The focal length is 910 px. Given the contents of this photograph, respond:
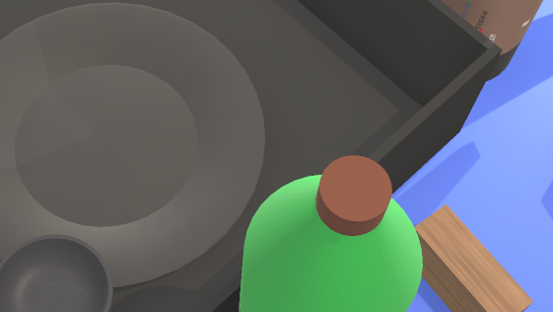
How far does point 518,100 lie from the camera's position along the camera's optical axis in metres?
0.767

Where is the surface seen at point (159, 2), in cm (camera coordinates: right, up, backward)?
(-10.1, 13.2, -78.6)

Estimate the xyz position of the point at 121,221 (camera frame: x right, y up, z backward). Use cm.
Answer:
(-11.8, -5.0, -68.8)

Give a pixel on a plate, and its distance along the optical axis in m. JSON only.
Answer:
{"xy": [105, 138], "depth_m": 0.719}

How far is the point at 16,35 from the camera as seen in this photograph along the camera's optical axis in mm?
743

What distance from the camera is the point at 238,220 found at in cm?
69.9

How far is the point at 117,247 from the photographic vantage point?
67.2 cm

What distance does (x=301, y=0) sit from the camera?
791 millimetres

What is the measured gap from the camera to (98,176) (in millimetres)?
704

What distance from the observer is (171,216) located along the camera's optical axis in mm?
689

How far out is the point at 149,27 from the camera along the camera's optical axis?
0.758 m
